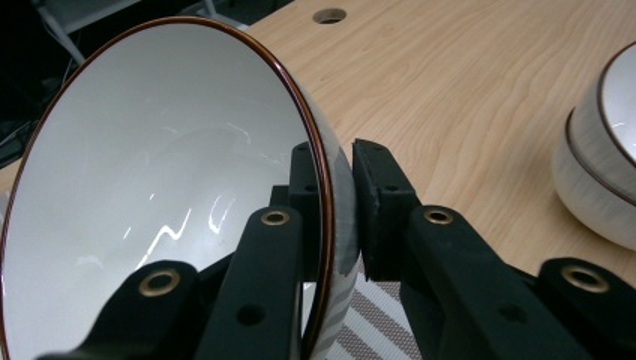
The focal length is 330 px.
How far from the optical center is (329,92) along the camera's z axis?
365mm

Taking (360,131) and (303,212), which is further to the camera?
(360,131)

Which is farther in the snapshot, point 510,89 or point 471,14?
point 471,14

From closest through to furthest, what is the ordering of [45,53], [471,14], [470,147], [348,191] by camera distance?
[348,191] → [470,147] → [471,14] → [45,53]

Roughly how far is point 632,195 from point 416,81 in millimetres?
230

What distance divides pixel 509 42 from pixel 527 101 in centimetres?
11.1

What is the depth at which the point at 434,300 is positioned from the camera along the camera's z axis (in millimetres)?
67

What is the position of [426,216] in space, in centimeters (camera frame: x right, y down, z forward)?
(2.6, 0.9, 7.7)

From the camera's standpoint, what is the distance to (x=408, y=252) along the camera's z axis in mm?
79

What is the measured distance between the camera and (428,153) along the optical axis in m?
0.293

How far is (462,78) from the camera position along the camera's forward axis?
354 mm

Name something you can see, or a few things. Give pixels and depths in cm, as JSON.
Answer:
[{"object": "tilted white bowl", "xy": [165, 180], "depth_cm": 17.8}]

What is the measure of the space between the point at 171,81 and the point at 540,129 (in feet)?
1.009

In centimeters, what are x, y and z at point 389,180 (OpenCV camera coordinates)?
(1.9, 0.0, 8.8)

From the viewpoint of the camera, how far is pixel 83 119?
160 millimetres

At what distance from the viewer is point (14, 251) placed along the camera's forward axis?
0.481ft

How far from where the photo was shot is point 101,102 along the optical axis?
0.157 m

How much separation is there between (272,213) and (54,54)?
2042 mm
